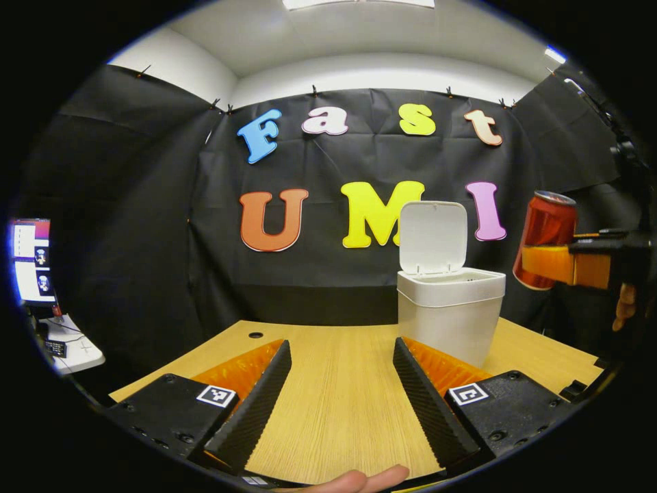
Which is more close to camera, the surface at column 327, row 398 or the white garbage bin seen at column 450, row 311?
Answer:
The white garbage bin seen at column 450, row 311 is closer.
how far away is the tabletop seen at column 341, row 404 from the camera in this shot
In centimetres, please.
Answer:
Around 30.9 cm.
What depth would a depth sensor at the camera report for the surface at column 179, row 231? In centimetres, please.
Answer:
I'd estimate 75.9 cm.
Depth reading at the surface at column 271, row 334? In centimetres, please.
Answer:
It's 65.8 cm away.
